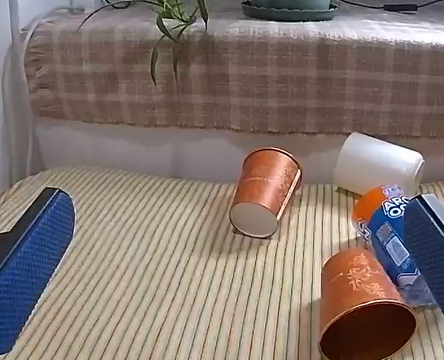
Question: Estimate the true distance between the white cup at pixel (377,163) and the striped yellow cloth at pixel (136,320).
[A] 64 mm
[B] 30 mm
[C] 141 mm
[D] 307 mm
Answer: D

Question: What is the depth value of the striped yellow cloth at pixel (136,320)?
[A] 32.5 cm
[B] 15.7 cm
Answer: A

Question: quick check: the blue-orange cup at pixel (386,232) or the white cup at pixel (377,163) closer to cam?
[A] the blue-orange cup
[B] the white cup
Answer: A

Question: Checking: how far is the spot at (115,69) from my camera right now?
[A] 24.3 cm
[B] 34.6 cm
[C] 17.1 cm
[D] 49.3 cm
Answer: D

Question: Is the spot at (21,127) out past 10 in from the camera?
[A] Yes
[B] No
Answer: A

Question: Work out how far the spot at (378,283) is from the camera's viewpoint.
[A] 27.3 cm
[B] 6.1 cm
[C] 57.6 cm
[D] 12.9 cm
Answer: A

